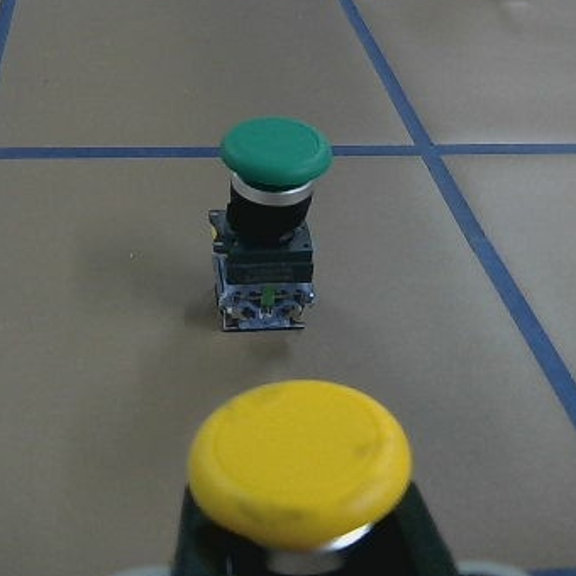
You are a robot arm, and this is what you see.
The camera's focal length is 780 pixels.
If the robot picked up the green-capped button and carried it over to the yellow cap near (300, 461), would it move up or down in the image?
down
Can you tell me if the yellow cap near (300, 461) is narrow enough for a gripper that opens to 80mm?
yep
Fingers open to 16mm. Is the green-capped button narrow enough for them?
nope
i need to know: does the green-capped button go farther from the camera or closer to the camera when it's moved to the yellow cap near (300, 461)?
closer
